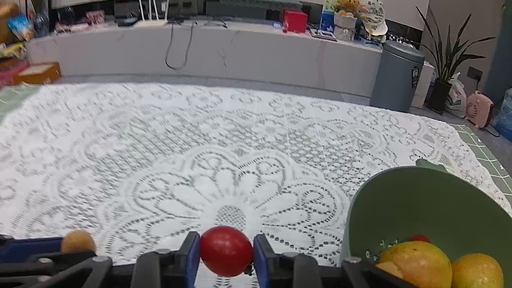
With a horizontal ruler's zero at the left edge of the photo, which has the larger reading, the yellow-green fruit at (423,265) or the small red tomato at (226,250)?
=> the yellow-green fruit
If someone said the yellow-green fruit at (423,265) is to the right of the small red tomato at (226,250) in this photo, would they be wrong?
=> no
